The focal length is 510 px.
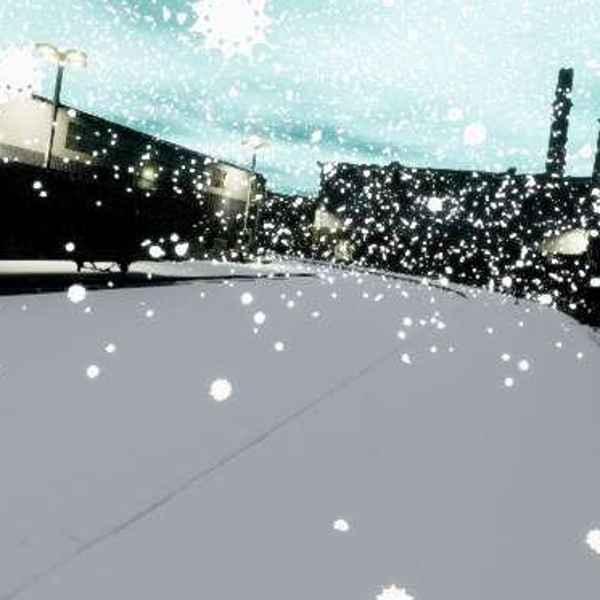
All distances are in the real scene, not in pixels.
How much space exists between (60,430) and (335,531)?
380 cm

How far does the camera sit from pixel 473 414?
8826 mm

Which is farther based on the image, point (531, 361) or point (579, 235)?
point (579, 235)

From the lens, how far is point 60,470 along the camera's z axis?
5.71 metres

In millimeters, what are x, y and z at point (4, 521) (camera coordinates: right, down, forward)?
(-2544, 1859, 4708)

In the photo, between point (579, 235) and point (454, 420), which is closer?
point (454, 420)

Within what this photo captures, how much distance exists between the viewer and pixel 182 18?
5744mm

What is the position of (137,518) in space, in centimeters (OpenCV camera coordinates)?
(-136, 177, 458)

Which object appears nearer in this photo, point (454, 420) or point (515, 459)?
point (515, 459)

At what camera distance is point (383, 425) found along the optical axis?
767 cm

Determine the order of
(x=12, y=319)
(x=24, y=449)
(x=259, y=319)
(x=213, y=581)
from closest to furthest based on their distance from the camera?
1. (x=213, y=581)
2. (x=24, y=449)
3. (x=259, y=319)
4. (x=12, y=319)

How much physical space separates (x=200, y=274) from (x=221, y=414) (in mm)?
19173

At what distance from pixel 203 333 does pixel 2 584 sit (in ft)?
32.7

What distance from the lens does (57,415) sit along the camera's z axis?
23.3 feet

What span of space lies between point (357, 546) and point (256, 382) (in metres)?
5.45

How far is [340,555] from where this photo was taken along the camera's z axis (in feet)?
14.6

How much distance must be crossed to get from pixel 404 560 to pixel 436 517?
34.9 inches

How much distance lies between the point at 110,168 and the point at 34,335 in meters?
21.2

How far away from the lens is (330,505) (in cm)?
521

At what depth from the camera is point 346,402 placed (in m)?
8.47

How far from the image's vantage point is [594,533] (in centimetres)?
468

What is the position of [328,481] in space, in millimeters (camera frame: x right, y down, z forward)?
(295, 1843, 5725)

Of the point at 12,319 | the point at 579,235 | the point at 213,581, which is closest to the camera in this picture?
the point at 213,581
